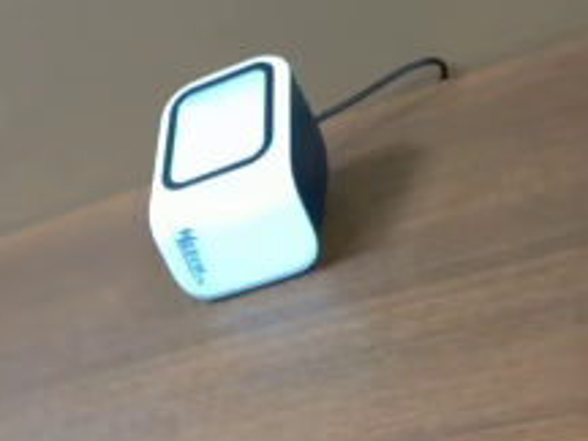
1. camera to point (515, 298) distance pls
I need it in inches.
about 15.2 in
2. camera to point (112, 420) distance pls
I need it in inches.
about 18.0 in
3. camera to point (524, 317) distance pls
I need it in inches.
about 14.7 in
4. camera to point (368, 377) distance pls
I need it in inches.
about 15.3 in
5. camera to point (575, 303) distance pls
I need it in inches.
about 14.3 in
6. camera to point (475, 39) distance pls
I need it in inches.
about 23.2 in
